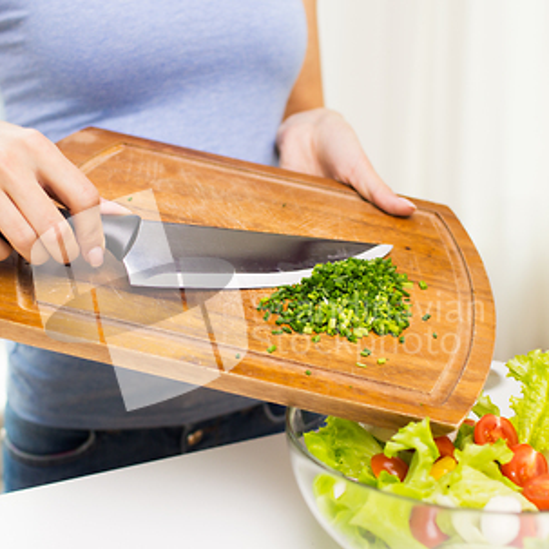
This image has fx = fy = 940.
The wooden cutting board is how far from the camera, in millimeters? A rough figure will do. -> 722
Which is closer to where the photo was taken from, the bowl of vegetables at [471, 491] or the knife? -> bowl of vegetables
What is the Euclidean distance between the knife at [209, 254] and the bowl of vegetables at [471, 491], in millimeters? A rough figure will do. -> 303
